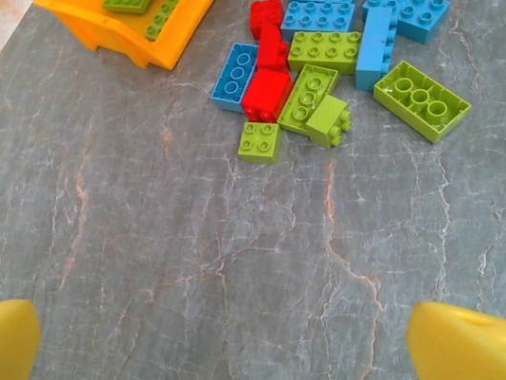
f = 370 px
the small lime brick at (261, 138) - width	3.5 centimetres.
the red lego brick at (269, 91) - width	3.5 centimetres.
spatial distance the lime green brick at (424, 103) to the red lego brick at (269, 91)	12.3 centimetres.
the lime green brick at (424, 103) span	6.5 centimetres.
